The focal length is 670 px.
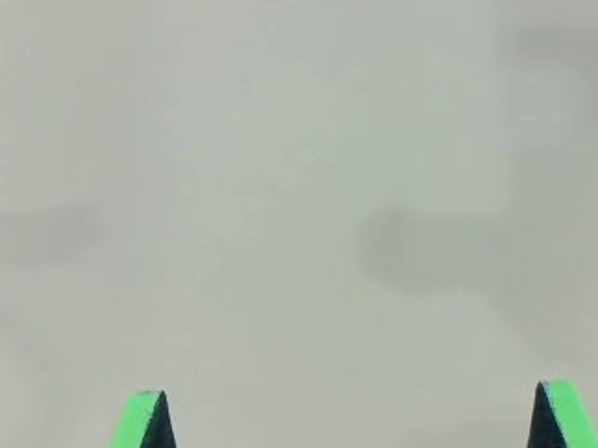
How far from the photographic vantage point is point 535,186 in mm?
326

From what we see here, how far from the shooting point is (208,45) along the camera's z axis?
33.9cm

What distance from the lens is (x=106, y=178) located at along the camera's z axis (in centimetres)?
36.2

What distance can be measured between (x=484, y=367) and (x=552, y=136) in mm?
129

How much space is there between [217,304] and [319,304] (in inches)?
2.22

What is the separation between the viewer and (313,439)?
14.71 inches

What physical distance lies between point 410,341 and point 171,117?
17.4 cm

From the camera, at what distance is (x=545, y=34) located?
311 millimetres

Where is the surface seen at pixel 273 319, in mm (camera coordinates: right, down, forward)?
(-14, 52, 363)

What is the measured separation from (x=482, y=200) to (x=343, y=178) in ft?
0.23

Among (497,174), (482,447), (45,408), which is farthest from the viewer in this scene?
(45,408)

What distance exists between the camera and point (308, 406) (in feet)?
1.21

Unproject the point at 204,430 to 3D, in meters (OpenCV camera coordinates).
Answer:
(-0.057, 0.122, 0.384)

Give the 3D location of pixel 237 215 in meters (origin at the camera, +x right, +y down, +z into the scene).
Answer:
(-0.032, -0.004, 0.354)

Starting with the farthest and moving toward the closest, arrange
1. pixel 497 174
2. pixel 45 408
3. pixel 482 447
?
1. pixel 45 408
2. pixel 482 447
3. pixel 497 174

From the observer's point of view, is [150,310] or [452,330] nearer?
[452,330]

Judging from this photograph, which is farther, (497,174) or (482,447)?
(482,447)

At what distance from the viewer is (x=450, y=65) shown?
322mm

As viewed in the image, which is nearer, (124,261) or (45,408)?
(124,261)

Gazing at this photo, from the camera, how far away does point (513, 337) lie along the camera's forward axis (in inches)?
13.52

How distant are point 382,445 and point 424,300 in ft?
0.30

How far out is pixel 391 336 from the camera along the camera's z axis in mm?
354
